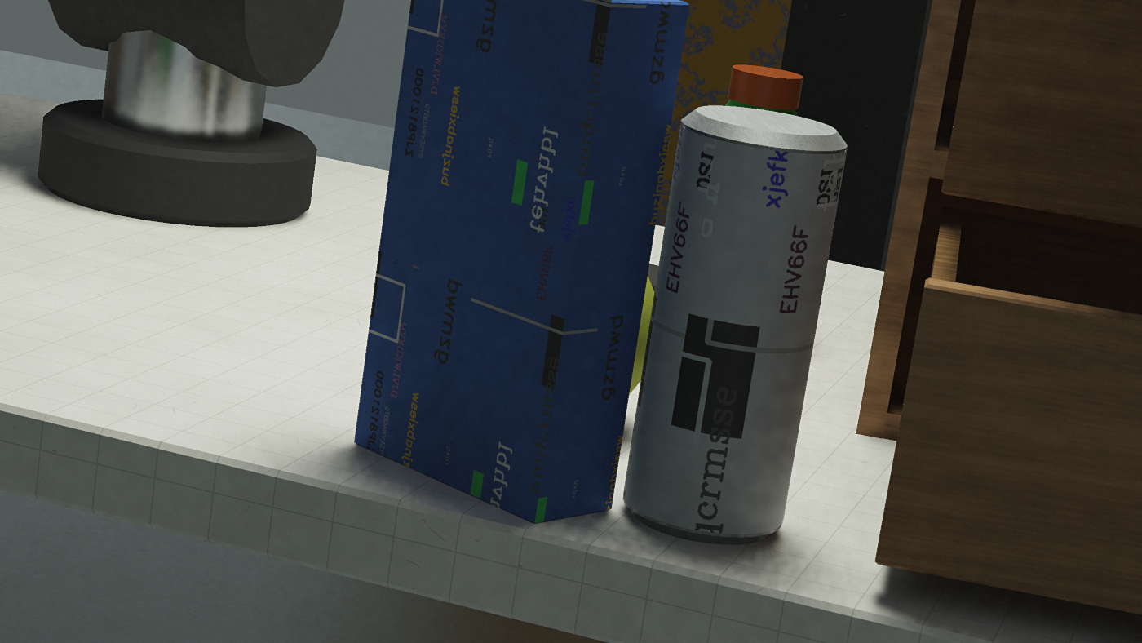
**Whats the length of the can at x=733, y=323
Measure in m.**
0.138 m

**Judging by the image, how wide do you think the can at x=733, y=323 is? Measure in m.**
0.052 m

